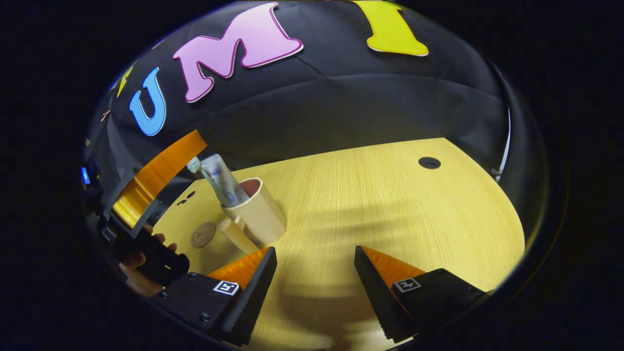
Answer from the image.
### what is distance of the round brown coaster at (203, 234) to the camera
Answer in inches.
11.4 inches

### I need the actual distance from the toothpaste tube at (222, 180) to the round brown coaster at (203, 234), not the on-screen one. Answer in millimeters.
239 millimeters

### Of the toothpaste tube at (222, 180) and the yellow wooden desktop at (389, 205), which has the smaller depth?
the toothpaste tube

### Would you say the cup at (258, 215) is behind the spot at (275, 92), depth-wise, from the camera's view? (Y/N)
N

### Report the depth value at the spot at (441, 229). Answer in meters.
0.146 meters

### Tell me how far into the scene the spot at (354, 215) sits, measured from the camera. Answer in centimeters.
23.1 centimeters

